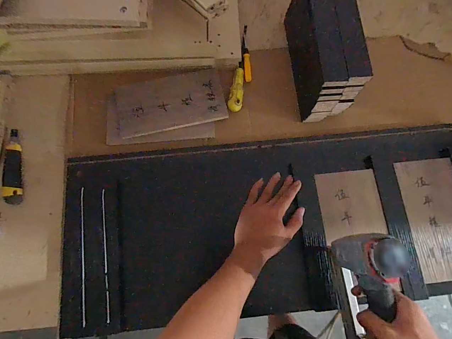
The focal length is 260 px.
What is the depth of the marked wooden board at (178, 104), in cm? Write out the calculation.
Edge pixels: (117, 113), (223, 93)
Actual size across the view ≈ 25.2 cm
Apparent size = √((223 − 117)² + (113 − 93)²) = 108 px
Distance = focal length × actual size / apparent size = 260 × 25.2 / 108 = 60.7 cm
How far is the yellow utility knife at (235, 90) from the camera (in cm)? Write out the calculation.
Edge pixels: (242, 63), (231, 112)
Actual size across the view ≈ 12.1 cm
Apparent size = √((242 − 231)² + (112 − 63)²) = 50 px
Distance = focal length × actual size / apparent size = 260 × 12.1 / 50 = 62.9 cm
